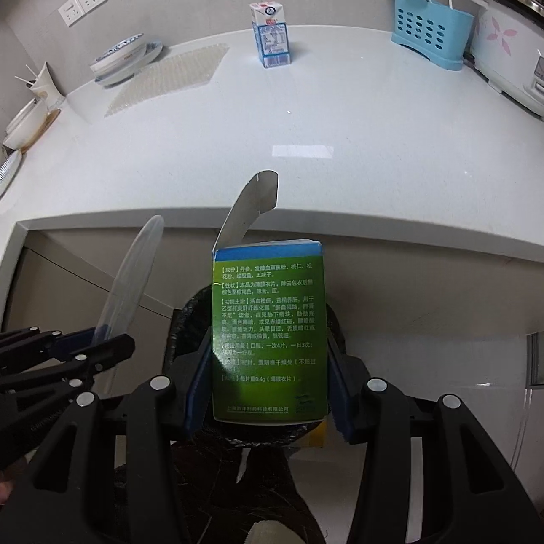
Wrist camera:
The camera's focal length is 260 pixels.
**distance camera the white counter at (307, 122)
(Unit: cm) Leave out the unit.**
24.4

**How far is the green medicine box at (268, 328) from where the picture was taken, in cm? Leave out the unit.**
10.0

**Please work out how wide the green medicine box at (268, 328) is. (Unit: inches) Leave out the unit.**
1.8

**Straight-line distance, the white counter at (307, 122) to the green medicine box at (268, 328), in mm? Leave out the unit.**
235

